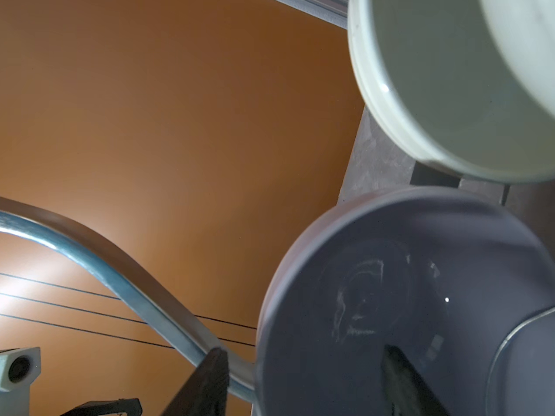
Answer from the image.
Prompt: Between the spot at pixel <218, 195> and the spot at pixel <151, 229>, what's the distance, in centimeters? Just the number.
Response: 13.9

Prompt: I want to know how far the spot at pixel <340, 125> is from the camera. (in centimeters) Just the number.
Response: 57.7

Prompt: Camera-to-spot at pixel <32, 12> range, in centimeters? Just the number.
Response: 52.9

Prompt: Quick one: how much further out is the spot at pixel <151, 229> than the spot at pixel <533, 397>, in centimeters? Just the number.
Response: 48.4

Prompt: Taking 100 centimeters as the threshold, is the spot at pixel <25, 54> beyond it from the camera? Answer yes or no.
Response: no

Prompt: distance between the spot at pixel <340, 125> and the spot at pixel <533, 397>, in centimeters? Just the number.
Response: 52.2

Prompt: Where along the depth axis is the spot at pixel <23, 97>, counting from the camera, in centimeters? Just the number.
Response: 54.8

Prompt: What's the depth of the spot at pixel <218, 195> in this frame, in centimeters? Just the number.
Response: 58.6

